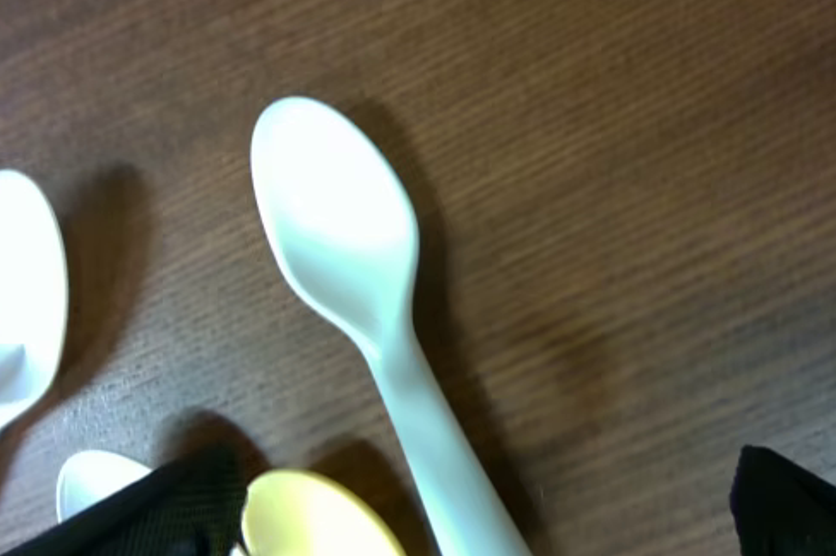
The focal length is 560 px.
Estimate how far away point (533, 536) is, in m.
0.130
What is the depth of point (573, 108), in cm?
13.4
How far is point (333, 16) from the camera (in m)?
0.139
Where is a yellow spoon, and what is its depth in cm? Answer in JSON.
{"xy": [317, 534], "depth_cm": 12.7}
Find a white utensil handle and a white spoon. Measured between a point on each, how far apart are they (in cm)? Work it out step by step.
White utensil handle: pixel (482, 544), depth ≈ 12.3 cm
White spoon: pixel (338, 214), depth ≈ 13.3 cm
Gap across the image ≈ 8.2 cm
Depth gap = 13.3 - 12.3 = 1.0 cm
Distance = √(gap across the image² + depth gap²) = √(8.2² + 1.0²) = 8.3 cm
